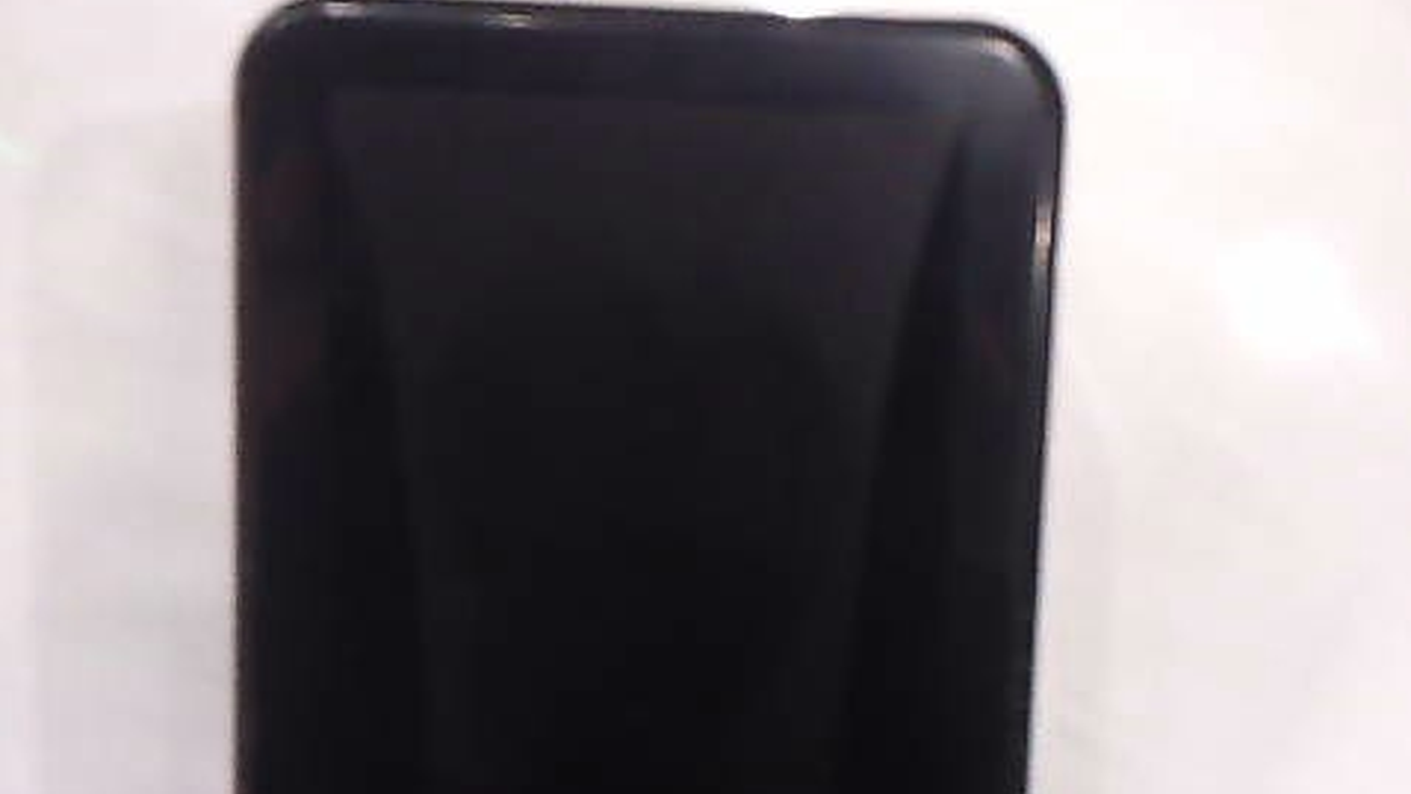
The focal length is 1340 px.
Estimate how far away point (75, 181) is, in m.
0.110
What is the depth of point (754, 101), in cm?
8.1
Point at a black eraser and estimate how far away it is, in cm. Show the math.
Pixel: (642, 588)
Edges: (240, 600), (1031, 618)
Size in pixels = sqrt((1031 - 240)^2 + (618 - 600)^2) = 791 px
Physical size ≈ 4.9 cm
Depth = focal length * physical size / size in pixels = 1340 * 4.9 / 791 = 8.3 cm
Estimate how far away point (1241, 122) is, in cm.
11.2
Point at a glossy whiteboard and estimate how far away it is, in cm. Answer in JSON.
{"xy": [1365, 535], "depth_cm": 11.7}
